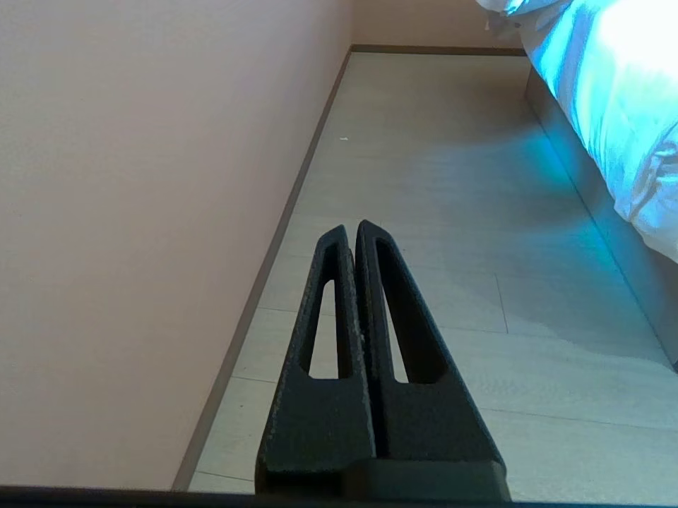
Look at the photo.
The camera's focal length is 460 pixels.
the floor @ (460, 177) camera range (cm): 156
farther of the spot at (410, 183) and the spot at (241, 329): spot at (410, 183)
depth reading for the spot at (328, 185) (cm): 151
